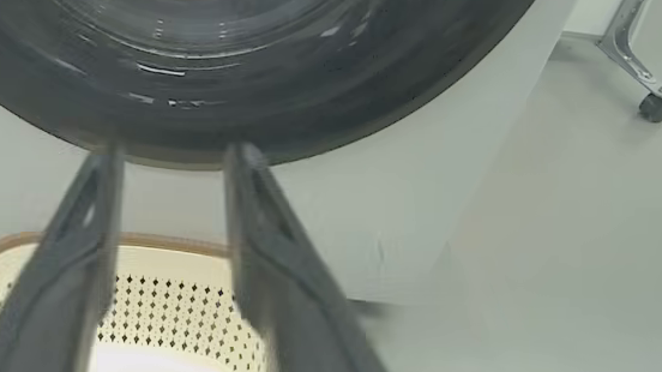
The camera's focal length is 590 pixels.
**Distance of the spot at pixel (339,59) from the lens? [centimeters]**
44 cm.

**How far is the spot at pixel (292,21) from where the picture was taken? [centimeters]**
46 cm.

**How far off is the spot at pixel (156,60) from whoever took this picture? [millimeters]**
431 mm.

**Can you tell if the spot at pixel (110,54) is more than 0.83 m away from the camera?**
No.

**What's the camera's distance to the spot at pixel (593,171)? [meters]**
1.06 m.

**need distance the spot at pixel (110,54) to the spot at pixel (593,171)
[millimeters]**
862 mm.

